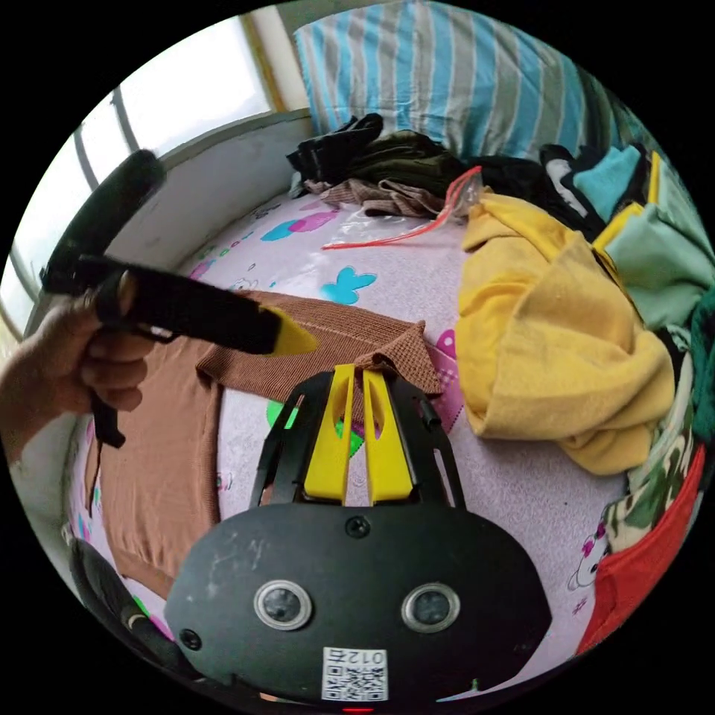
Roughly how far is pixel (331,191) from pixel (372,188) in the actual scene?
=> Somewhere around 14.3 cm.
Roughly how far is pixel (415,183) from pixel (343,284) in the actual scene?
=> Somewhere around 37.2 cm.
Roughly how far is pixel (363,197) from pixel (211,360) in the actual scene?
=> Somewhere around 55.1 cm.
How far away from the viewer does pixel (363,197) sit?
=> About 47.1 cm.
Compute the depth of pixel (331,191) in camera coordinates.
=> That's 52.2 cm.
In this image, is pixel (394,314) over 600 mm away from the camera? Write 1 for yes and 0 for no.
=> 0
